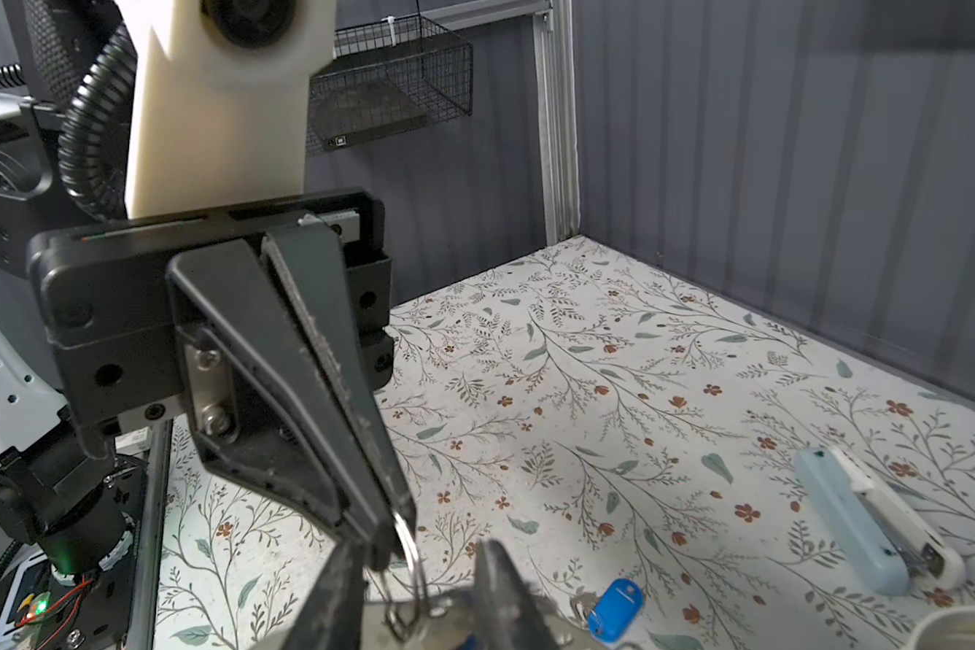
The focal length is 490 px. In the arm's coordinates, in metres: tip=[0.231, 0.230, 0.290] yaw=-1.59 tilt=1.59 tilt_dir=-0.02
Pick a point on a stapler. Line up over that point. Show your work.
Stapler: pixel (893, 548)
Spot straight below the gripper: (413, 566)
Error right in the image ~ 0.281 m
Error up in the image ~ 0.154 m
Image right, in the arm's axes = (cos(yaw), sin(yaw)) = (cos(-1.59), sin(-1.59)) = (-0.019, -1.000)
Image up, in the arm's axes = (-sin(yaw), cos(yaw)) = (1.000, -0.019)
Move = error right * image right + error up * image up = 0.281 * (-0.019, -1.000) + 0.154 * (1.000, -0.019) = (0.149, -0.284) m
Target = tip + move = (0.231, 0.230) + (0.149, -0.284) = (0.380, -0.054) m
Length of the move = sqrt(0.149**2 + (-0.284)**2) = 0.321 m
Lined up before moving (within 0.02 m)? 0.321 >= 0.02, so no
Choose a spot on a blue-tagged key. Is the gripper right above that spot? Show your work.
Blue-tagged key: pixel (621, 602)
Spot straight below the gripper: (413, 566)
Error right in the image ~ 0.106 m
Error up in the image ~ 0.157 m (as if seen from straight overhead; perspective puts the point's pixel below the landing spot)
Image right, in the arm's axes = (cos(yaw), sin(yaw)) = (cos(-1.59), sin(-1.59)) = (-0.019, -1.000)
Image up, in the arm's axes = (-sin(yaw), cos(yaw)) = (1.000, -0.019)
Move = error right * image right + error up * image up = 0.106 * (-0.019, -1.000) + 0.157 * (1.000, -0.019) = (0.155, -0.109) m
Target = tip + move = (0.231, 0.230) + (0.155, -0.109) = (0.386, 0.121) m
Length of the move = sqrt(0.155**2 + (-0.109)**2) = 0.189 m
Lined up (within 0.02 m)? 0.189 >= 0.02, so no
